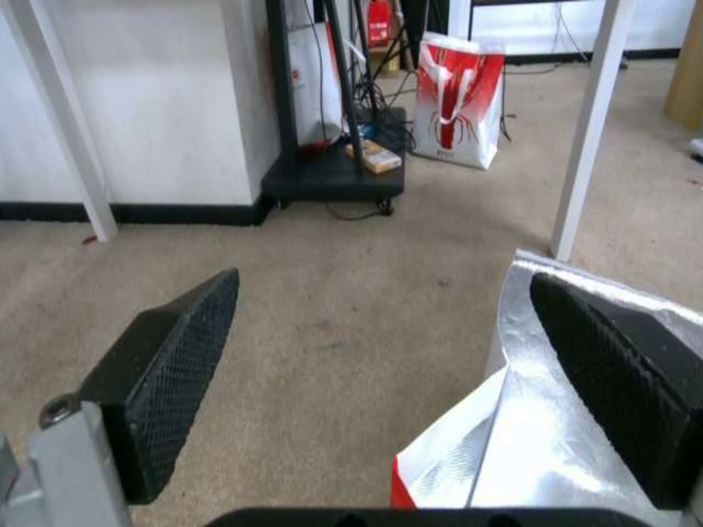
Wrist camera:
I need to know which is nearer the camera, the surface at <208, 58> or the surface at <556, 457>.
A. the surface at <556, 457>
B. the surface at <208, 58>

A

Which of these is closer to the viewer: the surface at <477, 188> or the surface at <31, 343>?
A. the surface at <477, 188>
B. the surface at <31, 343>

B

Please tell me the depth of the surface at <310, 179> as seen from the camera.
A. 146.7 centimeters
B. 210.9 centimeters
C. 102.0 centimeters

C

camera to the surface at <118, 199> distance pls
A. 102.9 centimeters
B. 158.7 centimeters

A

